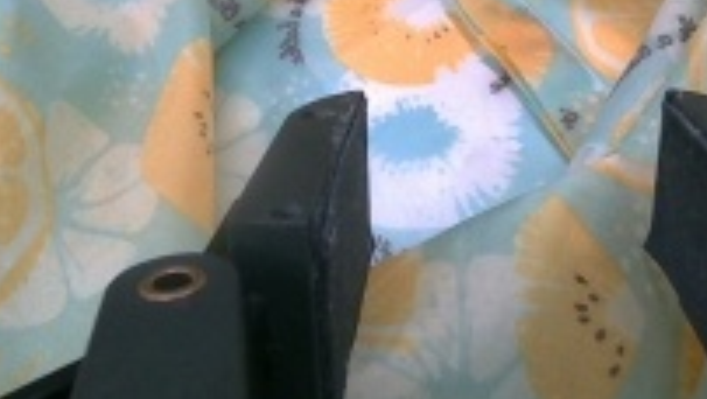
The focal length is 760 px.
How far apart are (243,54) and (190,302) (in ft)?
0.412

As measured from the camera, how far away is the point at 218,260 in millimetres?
76

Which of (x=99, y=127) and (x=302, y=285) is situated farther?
(x=99, y=127)

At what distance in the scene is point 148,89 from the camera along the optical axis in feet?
0.542

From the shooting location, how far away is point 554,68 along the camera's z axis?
15.9 centimetres

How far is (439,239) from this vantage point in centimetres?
10.8

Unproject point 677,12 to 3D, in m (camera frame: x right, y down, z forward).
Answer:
(0.066, -0.038, 0.145)

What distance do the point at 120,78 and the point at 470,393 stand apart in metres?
0.106

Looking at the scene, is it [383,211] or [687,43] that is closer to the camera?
[687,43]

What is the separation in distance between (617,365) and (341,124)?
50 mm

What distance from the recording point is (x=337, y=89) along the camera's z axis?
0.176 meters

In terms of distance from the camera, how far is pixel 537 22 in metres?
0.166

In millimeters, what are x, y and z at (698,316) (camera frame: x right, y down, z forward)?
(42, 15, 90)

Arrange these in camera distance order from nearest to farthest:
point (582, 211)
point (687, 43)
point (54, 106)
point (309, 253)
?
point (309, 253), point (582, 211), point (687, 43), point (54, 106)

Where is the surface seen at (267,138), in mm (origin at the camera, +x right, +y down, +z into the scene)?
(-19, -14, 176)

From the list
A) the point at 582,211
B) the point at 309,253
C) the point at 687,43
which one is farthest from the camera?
the point at 687,43

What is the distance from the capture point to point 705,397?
10.1 cm

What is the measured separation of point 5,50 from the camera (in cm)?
15.7

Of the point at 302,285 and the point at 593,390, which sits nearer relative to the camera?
the point at 302,285

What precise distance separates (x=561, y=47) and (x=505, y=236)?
0.072 m

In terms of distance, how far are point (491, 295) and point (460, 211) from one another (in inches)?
2.03

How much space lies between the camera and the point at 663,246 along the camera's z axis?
0.091m

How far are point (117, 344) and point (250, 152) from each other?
11.2 cm
